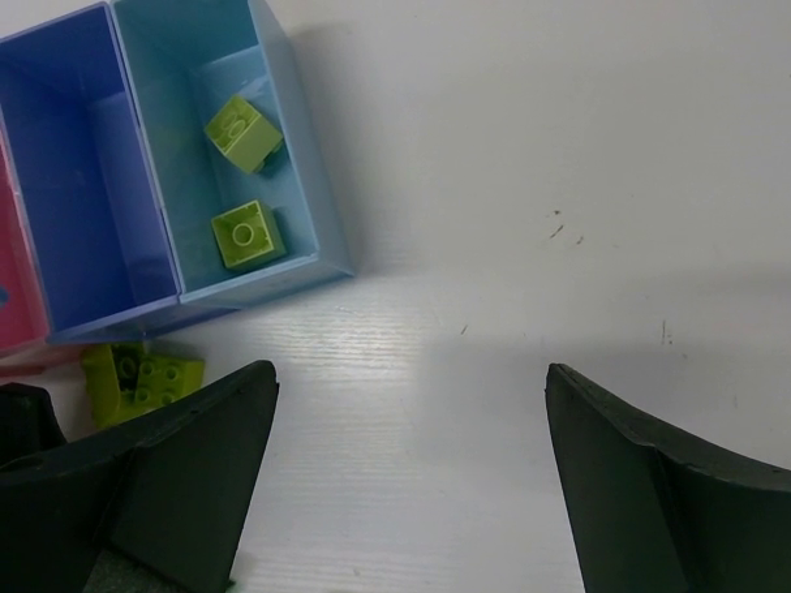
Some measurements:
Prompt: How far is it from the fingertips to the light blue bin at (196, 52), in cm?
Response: 28.4 cm

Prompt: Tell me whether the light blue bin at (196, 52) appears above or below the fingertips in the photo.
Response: above

